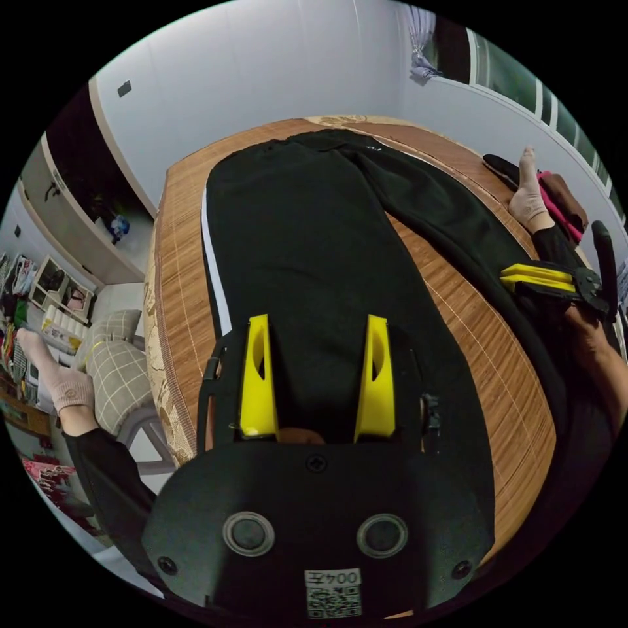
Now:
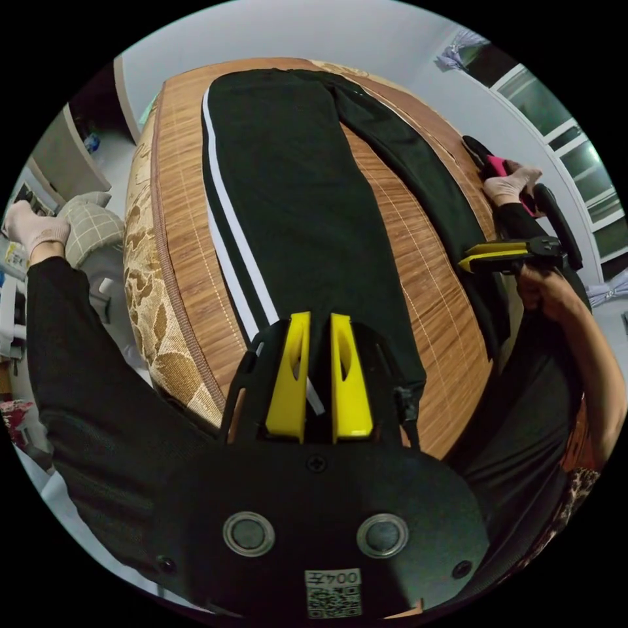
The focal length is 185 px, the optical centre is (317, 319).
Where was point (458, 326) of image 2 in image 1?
[539, 458]
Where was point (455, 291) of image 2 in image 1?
[541, 422]
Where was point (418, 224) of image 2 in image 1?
[510, 362]
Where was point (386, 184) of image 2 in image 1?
[471, 314]
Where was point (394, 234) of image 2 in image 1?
[489, 403]
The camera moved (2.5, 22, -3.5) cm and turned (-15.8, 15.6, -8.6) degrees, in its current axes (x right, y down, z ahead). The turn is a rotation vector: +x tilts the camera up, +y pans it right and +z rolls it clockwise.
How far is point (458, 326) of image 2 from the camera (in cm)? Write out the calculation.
In image 1: (539, 458)
Lens distortion: too large to triangulate
Depth ≈ 28.2 cm
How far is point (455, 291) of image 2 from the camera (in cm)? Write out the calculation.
In image 1: (541, 422)
Lens distortion: too large to triangulate
Depth ≈ 29.2 cm
